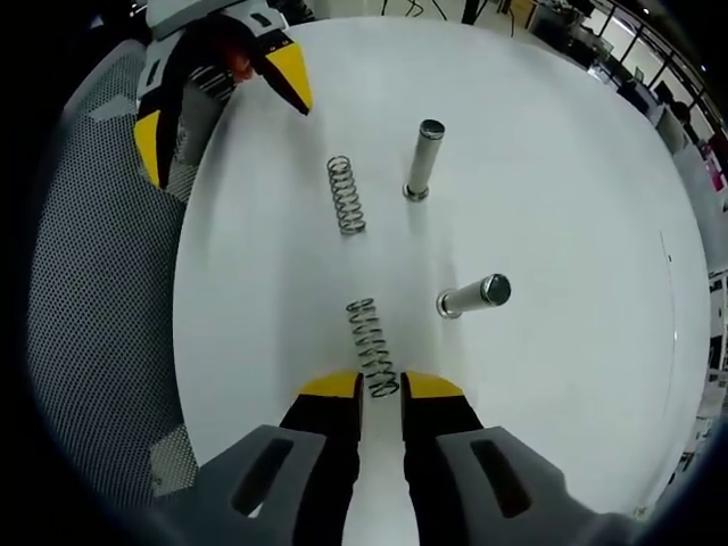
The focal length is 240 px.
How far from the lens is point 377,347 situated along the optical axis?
0.126m

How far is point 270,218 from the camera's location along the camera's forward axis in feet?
0.487

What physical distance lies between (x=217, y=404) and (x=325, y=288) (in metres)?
0.111

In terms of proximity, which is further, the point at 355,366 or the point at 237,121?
the point at 237,121

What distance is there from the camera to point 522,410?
114 millimetres

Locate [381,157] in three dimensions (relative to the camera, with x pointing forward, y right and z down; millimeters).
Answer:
(159, 7, -81)

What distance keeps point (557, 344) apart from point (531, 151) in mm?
164

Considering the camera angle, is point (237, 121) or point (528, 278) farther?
point (237, 121)

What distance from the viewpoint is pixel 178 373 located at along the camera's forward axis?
0.402 ft

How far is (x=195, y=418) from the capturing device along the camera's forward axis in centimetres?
11.4

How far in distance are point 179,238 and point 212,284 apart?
8.1 centimetres

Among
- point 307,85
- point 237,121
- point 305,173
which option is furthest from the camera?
point 237,121

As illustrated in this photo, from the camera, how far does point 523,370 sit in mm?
121

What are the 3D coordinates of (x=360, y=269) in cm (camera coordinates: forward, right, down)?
(13.9, -0.7, -0.1)

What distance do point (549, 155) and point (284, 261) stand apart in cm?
24.8

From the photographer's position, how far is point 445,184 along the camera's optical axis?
0.153 meters

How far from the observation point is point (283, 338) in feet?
0.425
